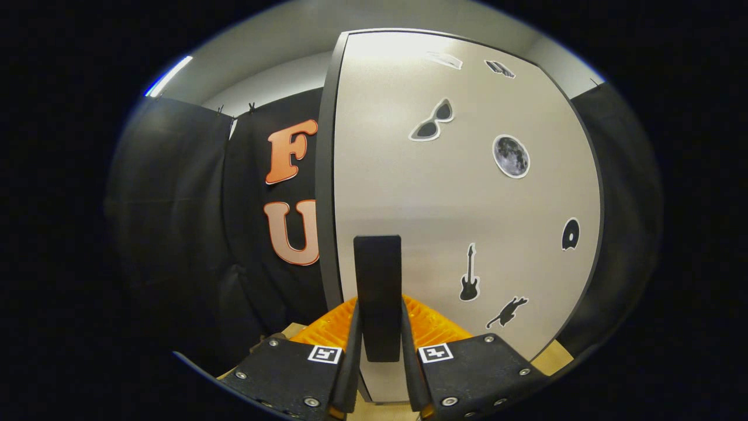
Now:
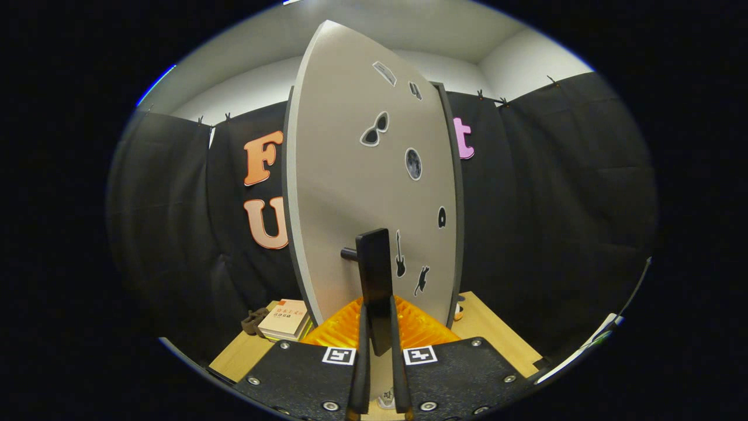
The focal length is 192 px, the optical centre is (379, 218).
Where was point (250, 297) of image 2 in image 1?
[266, 317]
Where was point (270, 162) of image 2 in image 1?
[299, 156]
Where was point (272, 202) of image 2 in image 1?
[299, 206]
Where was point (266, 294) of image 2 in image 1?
[286, 312]
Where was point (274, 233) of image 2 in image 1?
[300, 245]
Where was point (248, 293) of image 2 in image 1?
[263, 312]
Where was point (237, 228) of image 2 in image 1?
[255, 235]
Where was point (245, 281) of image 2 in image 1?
[260, 296]
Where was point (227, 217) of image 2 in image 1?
[243, 220]
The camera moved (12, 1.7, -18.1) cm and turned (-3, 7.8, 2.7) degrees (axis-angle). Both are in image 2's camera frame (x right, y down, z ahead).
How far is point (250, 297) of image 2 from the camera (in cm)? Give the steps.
In image 1: (266, 317)
Lens distortion: too large to triangulate
Depth ≈ 88.0 cm
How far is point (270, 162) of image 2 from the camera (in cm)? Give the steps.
In image 1: (299, 156)
Lens distortion: too large to triangulate
Depth ≈ 85.7 cm
